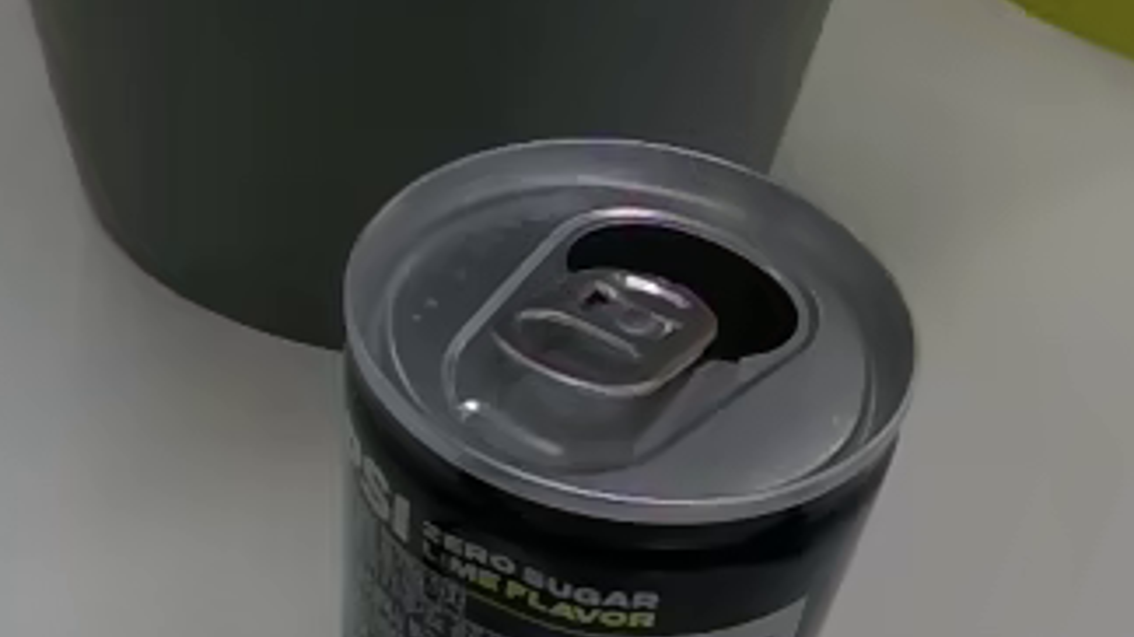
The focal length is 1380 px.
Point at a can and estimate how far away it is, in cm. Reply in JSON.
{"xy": [607, 477], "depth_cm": 11.3}
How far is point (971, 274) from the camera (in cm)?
31.7
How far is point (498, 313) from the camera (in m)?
0.126
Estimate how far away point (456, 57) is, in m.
0.220
